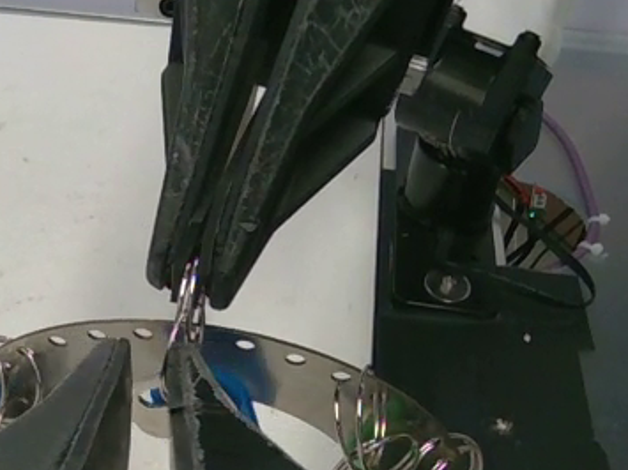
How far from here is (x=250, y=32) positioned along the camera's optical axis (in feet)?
0.50

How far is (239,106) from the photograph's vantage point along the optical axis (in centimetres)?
15.7

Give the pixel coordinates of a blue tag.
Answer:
(232,382)

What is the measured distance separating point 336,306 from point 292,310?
0.098 feet

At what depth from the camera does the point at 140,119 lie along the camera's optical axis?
0.65 metres

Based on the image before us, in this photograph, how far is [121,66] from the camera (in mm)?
699

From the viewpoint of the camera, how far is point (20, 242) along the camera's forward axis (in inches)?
20.74

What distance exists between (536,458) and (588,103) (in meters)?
0.38

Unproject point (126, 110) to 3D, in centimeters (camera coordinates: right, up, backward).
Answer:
(-16.4, 10.8, -65.2)

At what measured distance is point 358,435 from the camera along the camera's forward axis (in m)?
0.18

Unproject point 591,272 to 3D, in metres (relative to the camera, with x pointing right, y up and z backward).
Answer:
(0.188, -0.027, -0.571)

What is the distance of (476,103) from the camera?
47.6 centimetres

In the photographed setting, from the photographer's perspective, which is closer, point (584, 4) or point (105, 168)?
point (105, 168)

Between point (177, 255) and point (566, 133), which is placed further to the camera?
point (566, 133)

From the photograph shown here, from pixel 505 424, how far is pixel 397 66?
1.072 ft

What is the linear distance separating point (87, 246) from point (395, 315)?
21.9 cm

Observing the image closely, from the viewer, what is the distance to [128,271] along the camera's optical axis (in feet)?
1.71

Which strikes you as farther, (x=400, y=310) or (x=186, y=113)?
(x=400, y=310)
